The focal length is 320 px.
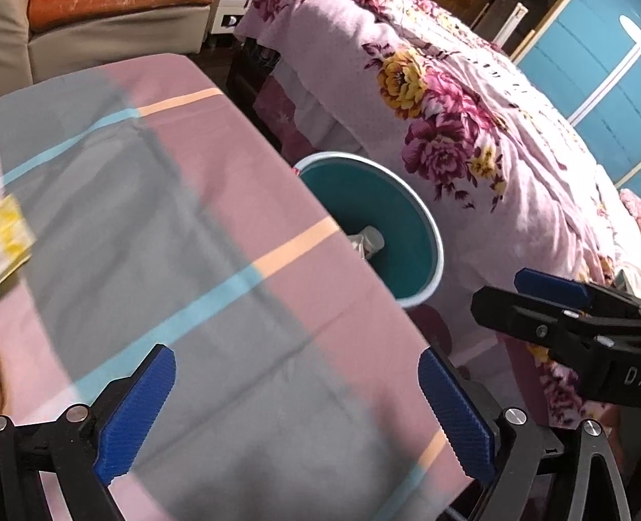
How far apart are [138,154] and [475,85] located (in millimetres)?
598

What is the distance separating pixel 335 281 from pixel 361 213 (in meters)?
0.279

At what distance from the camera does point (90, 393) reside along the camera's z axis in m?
0.144

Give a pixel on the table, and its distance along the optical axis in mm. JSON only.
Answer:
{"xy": [180, 218], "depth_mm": 226}

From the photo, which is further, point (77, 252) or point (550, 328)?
point (77, 252)

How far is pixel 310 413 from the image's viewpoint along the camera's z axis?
0.200 meters

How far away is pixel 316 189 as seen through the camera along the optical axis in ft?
1.505

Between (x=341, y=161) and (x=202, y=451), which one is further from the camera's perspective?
(x=341, y=161)

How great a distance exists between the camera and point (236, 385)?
0.189m

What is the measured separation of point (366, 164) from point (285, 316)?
30.2cm

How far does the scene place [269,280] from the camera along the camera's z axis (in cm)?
23.5

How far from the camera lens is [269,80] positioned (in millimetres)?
669

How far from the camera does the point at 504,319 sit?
0.121 metres

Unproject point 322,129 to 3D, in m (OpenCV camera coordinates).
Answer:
(0.007, -0.267, 0.611)

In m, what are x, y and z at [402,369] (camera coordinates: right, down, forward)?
(0.069, 0.091, 0.247)

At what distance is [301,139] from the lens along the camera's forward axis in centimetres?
66.2

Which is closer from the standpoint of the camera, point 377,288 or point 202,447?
point 202,447

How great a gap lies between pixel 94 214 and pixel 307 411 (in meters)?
0.216
